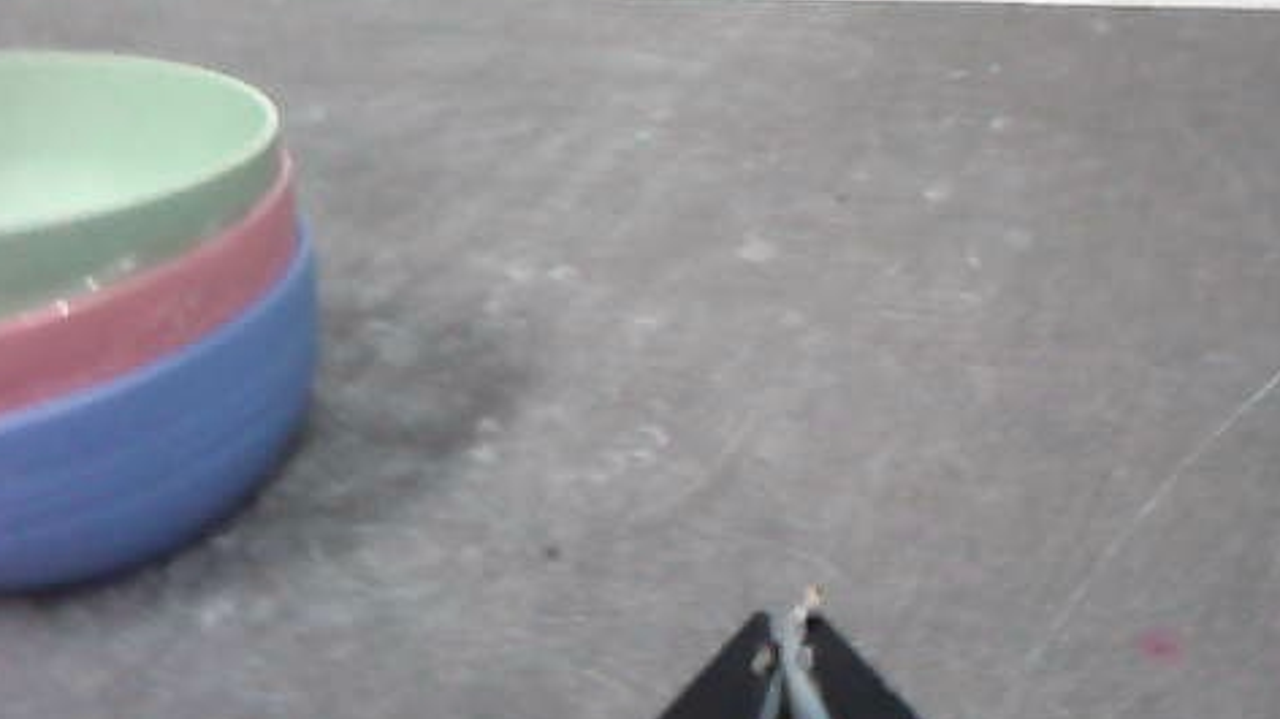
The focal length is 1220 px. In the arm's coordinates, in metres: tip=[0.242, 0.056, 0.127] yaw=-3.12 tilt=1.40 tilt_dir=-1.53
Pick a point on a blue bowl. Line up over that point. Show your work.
Blue bowl: pixel (88, 484)
Going straight down, the gripper lands: below the picture
Offset right in the picture ≈ -0.164 m
Offset up in the picture ≈ 0.133 m
Picture right, in the arm's axes = (cos(yaw), sin(yaw)) = (cos(-3.12), sin(-3.12)) = (-1.000, -0.022)
Picture up, in the arm's axes = (-sin(yaw), cos(yaw)) = (0.022, -1.000)
Move = offset right × picture right + offset up × picture up = -0.164 × (-1.000, -0.022) + 0.133 × (0.022, -1.000) = (0.167, -0.129) m
New position = tip + move = (0.242, 0.056) + (0.167, -0.129) = (0.409, -0.073) m
Distance to move = √(0.167² + (-0.129)²) = 0.211 m
Lined up already (within 0.02 m)? 0.211 ≥ 0.02, so no
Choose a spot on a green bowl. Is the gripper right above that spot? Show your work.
Green bowl: pixel (63, 172)
Going straight down, the gripper lands: below the picture
Offset right in the picture ≈ -0.222 m
Offset up in the picture ≈ 0.254 m
Picture right, in the arm's axes = (cos(yaw), sin(yaw)) = (cos(-3.12), sin(-3.12)) = (-1.000, -0.022)
Picture up, in the arm's axes = (-sin(yaw), cos(yaw)) = (0.022, -1.000)
Move = offset right × picture right + offset up × picture up = -0.222 × (-1.000, -0.022) + 0.254 × (0.022, -1.000) = (0.228, -0.249) m
New position = tip + move = (0.242, 0.056) + (0.228, -0.249) = (0.470, -0.193) m
Distance to move = √(0.228² + (-0.249)²) = 0.338 m
Lined up (within 0.02 m)? 0.338 ≥ 0.02, so no
